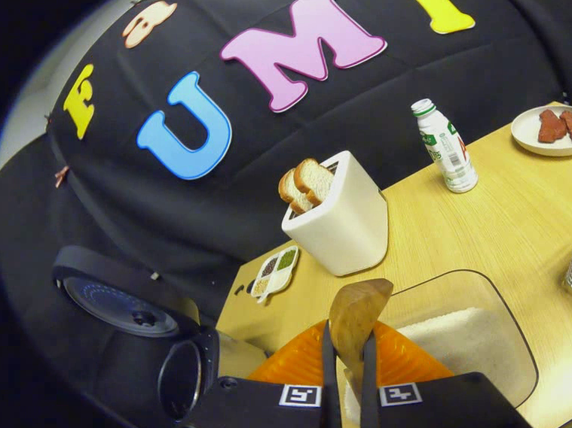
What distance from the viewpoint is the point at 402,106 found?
0.502 m

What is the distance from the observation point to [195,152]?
0.680m

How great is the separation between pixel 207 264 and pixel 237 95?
0.658m

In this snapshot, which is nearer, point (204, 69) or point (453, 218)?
point (453, 218)

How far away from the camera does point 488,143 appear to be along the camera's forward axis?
1.217 ft

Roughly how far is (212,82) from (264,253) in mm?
633

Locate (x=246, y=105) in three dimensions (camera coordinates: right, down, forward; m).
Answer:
(-0.124, -0.322, 0.585)

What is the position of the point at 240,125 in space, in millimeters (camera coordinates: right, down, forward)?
(-138, -268, 619)

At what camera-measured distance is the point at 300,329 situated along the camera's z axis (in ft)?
1.263

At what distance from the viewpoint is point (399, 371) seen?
2.82 inches

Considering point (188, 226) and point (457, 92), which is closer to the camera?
point (457, 92)

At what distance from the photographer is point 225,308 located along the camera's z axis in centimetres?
66.6

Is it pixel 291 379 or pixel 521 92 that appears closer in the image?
pixel 291 379

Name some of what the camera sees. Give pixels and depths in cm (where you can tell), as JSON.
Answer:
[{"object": "clear rice container", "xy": [466, 335]}, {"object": "rice cooker", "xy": [180, 377]}, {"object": "wooden spoon", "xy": [355, 317], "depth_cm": 10.5}]

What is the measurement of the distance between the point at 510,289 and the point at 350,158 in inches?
14.48

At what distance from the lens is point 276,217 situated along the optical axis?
748mm

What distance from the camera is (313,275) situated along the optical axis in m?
0.487

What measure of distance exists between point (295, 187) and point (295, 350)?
0.302 meters
